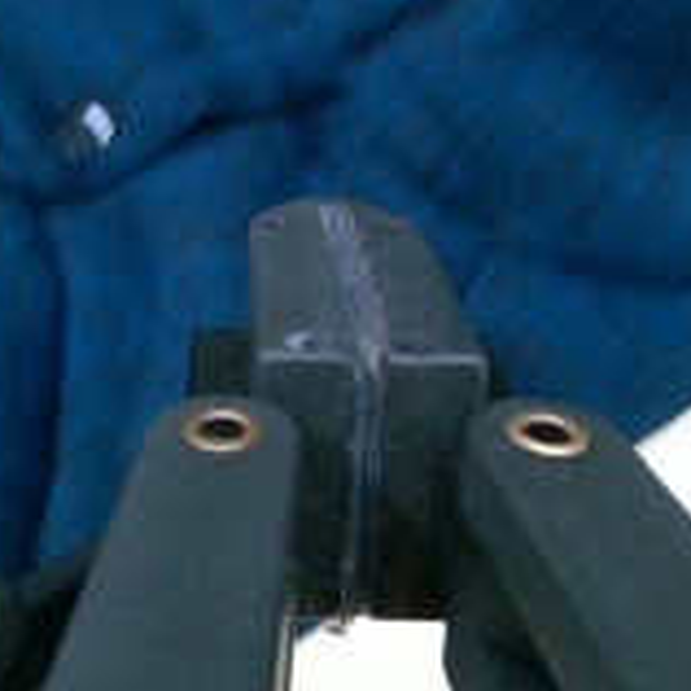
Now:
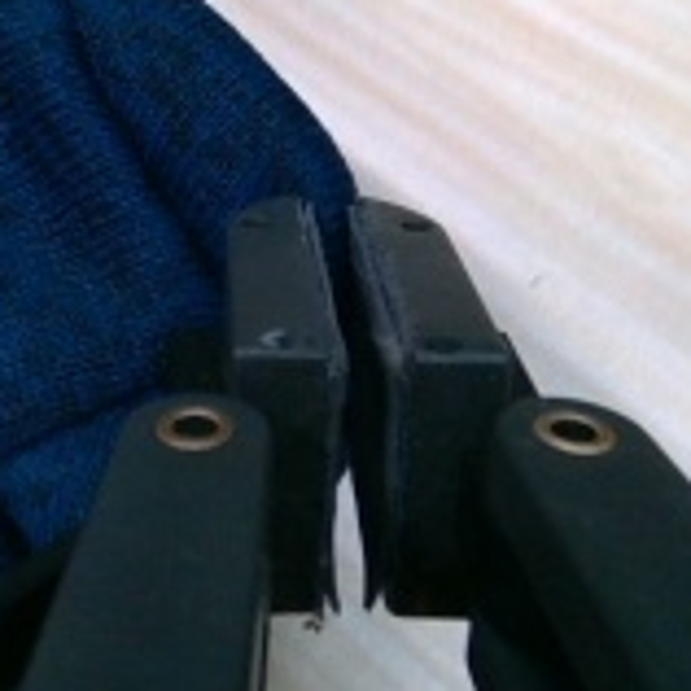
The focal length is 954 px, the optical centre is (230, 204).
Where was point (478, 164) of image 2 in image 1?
out of view
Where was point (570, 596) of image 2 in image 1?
on the gripper
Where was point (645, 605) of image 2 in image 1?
on the gripper
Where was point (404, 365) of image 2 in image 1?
on the gripper
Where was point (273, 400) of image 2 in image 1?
on the gripper
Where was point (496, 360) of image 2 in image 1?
on the gripper
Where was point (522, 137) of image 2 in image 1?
out of view
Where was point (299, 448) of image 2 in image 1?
on the gripper
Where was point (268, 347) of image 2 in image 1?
on the gripper
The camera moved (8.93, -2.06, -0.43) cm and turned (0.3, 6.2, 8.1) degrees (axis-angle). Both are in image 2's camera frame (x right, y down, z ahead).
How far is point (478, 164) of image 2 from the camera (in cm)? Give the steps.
Match in image 1: out of view, so can't triangulate
Depth ≈ 20.4 cm
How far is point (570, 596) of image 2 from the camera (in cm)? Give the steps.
Match in image 1: it moves with the camera, so can't triangulate
Depth ≈ 5.4 cm
